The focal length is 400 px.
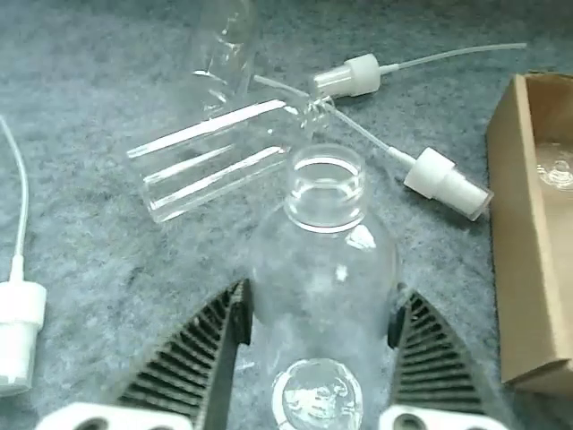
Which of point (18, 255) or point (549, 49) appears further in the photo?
point (549, 49)

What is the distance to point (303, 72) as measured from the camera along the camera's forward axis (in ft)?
0.924

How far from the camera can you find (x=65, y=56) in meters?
0.284

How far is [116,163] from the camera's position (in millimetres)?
235

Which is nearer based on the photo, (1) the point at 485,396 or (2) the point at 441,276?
(1) the point at 485,396

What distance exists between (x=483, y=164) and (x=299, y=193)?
0.177 meters

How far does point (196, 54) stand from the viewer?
0.289m

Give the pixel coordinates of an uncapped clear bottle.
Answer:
[322, 260]

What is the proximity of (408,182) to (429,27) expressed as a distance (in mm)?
165

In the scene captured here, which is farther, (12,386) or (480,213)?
(480,213)

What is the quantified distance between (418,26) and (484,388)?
300 mm

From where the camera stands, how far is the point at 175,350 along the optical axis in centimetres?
9.4

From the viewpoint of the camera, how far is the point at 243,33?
303 millimetres

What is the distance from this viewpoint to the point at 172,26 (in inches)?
12.06

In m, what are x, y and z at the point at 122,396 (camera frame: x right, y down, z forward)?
(-0.034, 0.035, 0.079)

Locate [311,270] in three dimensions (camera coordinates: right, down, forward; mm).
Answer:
(4, 15, 109)

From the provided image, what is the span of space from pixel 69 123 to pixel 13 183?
5.0 cm

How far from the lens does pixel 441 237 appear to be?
211 mm
